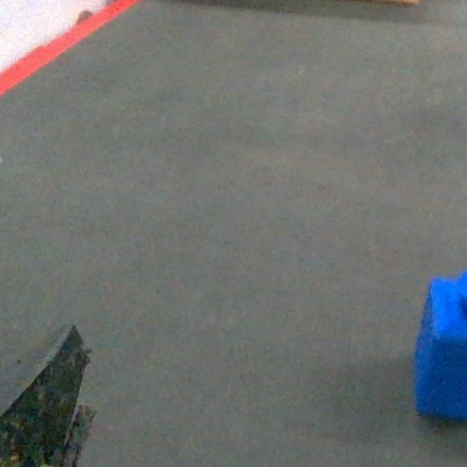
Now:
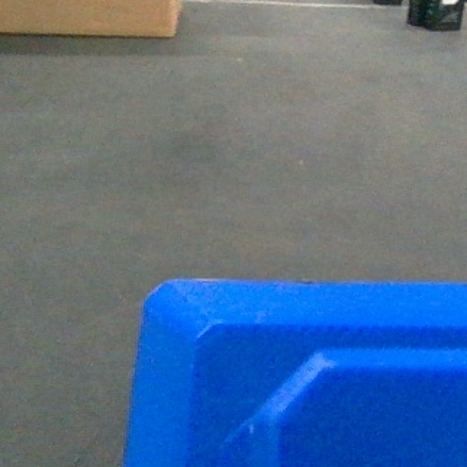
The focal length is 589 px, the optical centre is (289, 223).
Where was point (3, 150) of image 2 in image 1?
[264, 103]
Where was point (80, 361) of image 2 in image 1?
[341, 317]
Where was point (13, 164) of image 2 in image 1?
[274, 118]
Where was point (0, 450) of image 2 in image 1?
[275, 382]
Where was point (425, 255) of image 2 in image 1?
out of view
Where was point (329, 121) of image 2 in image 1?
out of view
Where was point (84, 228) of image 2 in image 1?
[340, 189]
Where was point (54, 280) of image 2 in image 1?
[315, 235]
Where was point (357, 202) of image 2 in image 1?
out of view
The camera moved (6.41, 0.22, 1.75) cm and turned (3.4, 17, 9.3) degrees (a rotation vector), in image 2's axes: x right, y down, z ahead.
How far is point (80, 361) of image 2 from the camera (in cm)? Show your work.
Same point in image 1: (341, 317)
Lens distortion: small
Without the rotation = (341, 317) rotated by (-3.4, -17, -9.3) degrees = (183, 359)
Disparity in x = 183 − 80 = 103 px
Pixels from centre = 183 − 289 = -106 px
Depth = (focal length × move right − pixels from centre × move ahead) / disparity = (589 × 6.41 − (-106) × 1.75) / 103 = (3775.49 − (-185.5)) / 103 = 3960.99 / 103 = 38.5 cm
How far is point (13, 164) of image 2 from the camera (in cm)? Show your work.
Same point in image 1: (274, 118)
Lens distortion: small
Without the rotation = (274, 118) rotated by (-3.4, -17, -9.3) degrees = (79, 168)
Disparity in x = 79 − 13 = 66 px
Pixels from centre = 79 − 289 = -210 px
Depth = (focal length × move right − pixels from centre × move ahead) / disparity = (589 × 6.41 − (-210) × 1.75) / 66 = (3775.49 − (-367.5)) / 66 = 4142.99 / 66 = 62.8 cm
